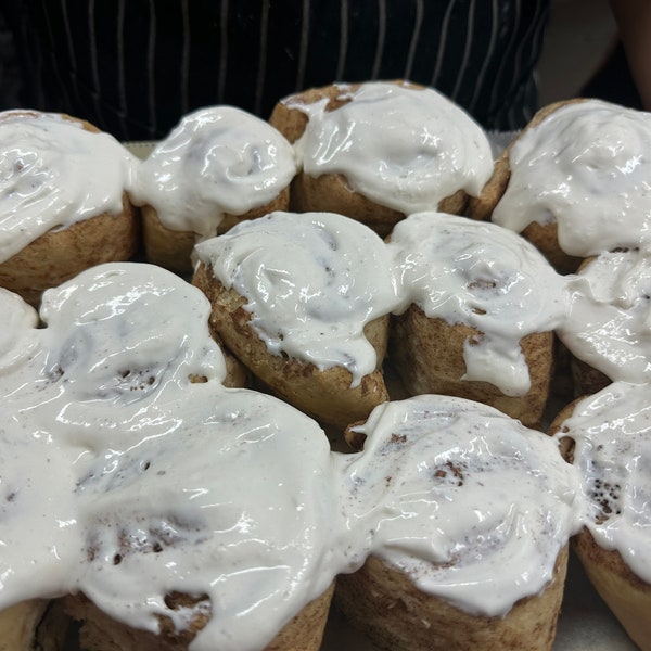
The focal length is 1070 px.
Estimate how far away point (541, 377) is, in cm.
47.3
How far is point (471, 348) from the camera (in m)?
0.463
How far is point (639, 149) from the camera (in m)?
0.518
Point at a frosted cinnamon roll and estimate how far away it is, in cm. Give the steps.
Location: (383, 151)
Edge pixels: (270, 120), (492, 164)
Apparent span = √((492 − 270)² + (164 − 120)²) = 226 px
Actual span ≈ 11.0 cm
Depth = focal length × actual span / apparent span = 1070 × 11.0 / 226 = 52.1 cm
